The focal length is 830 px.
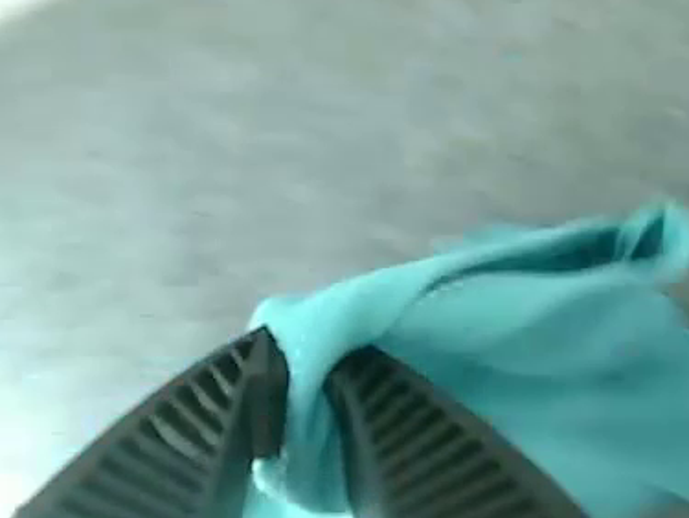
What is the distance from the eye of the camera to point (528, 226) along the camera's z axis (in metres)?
0.375

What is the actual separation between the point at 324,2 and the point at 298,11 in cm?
1.5

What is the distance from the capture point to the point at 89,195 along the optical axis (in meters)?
0.451

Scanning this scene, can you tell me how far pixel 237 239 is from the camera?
415 millimetres

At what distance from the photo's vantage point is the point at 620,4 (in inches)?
15.79

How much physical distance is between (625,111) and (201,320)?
0.224 metres

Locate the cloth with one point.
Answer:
[566, 340]

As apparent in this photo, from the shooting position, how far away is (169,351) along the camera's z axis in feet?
1.324

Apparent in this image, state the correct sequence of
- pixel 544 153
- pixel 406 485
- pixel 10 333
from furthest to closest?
pixel 10 333
pixel 544 153
pixel 406 485

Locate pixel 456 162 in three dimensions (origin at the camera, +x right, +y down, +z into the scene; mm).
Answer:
(54, -46, 397)

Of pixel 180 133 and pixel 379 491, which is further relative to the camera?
pixel 180 133

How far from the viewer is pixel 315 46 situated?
0.444m

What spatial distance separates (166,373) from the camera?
15.75 inches

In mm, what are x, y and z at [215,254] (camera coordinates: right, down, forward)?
(-64, -2, 416)

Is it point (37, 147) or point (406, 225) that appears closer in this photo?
point (406, 225)

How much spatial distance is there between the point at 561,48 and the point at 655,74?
4.6cm

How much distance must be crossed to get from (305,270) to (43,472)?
15.6 cm

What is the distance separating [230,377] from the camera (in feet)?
0.397
